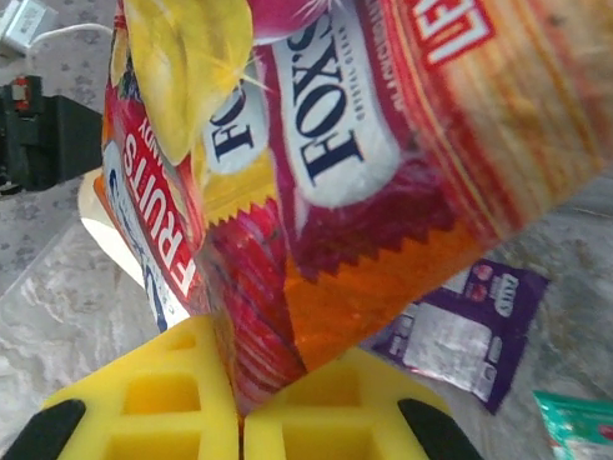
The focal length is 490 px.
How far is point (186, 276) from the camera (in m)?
0.097
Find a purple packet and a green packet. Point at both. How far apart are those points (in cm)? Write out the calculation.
Purple packet: pixel (462, 338), depth: about 43.1 cm
Green packet: pixel (587, 429), depth: about 36.1 cm
Gap across the image: about 7.4 cm
Depth gap = 43.1 - 36.1 = 7.0 cm
Distance = sqrt(gap across the image^2 + depth gap^2) = sqrt(7.4^2 + 7.0^2) = 10.2 cm
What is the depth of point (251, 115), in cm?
6.4
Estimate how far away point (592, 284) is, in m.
0.446
